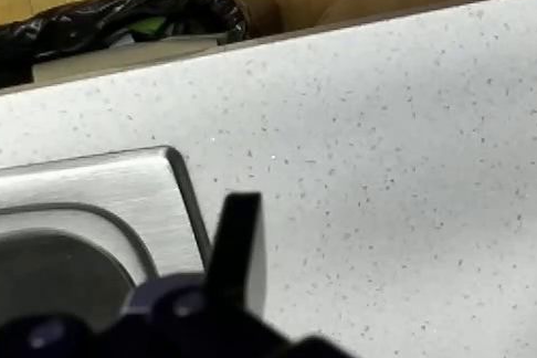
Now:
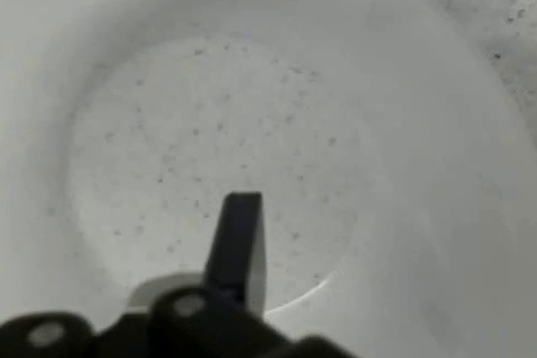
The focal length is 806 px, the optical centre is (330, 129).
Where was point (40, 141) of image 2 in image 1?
out of view
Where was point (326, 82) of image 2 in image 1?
out of view
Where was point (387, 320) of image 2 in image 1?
out of view
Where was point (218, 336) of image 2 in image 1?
on the gripper
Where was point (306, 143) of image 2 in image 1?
out of view
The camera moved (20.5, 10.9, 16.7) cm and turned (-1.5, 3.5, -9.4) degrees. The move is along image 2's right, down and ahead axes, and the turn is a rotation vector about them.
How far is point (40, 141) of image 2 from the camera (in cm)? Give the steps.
Same point in image 1: out of view, so can't triangulate
Estimated depth ≈ 28.3 cm
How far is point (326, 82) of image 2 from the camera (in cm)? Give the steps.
Same point in image 1: out of view, so can't triangulate
Estimated depth ≈ 27.3 cm
